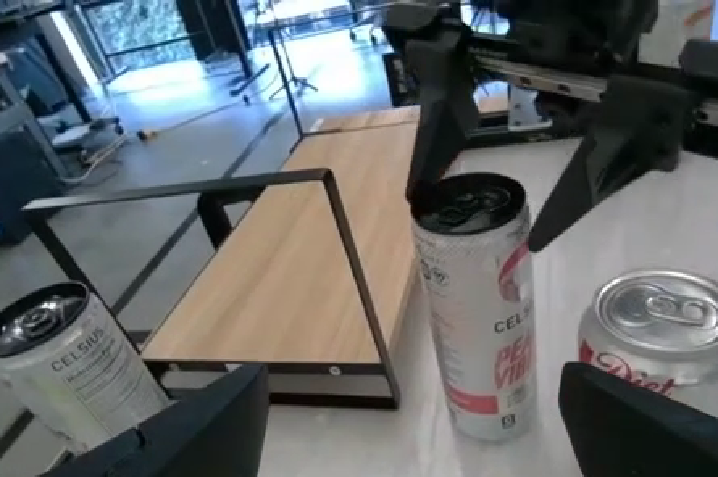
Question: To push the tall white canned beverage near x=483, y=324 toward the short silver can near x=668, y=345, which side of the tall white canned beverage near x=483, y=324 does my hand go on, left or right, from the camera's view?
Answer: Left.

Question: Told to pick the object farther right in the photo, which should the robot choose: the tall white canned beverage near x=483, y=324 or the short silver can near x=668, y=345?
Answer: The short silver can.

